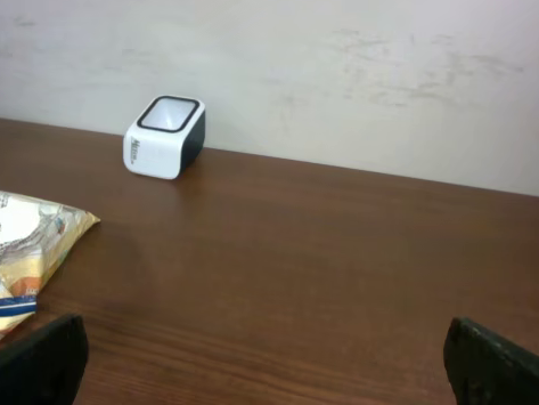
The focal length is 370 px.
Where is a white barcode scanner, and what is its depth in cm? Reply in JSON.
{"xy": [165, 135], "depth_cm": 51.8}
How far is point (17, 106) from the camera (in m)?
0.70
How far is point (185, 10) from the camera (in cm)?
56.1
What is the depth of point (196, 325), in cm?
31.3
